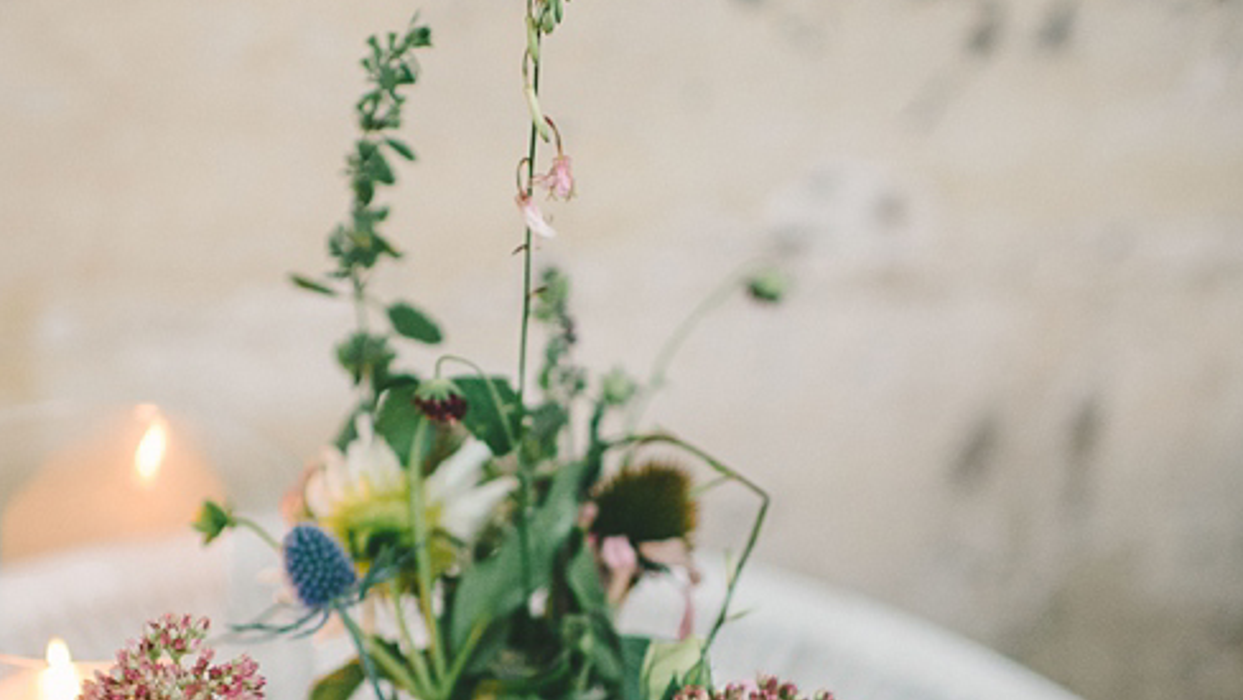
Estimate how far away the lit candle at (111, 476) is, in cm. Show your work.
Edges: (1, 527), (219, 481)
Real size: about 12.3 cm
Apparent size = sqrt((219 - 1)^2 + (527 - 481)^2) = 223 px
Focal length: about 1640 px
Depth = focal length * real size / apparent size = 1640 * 12.3 / 223 = 90.5 cm
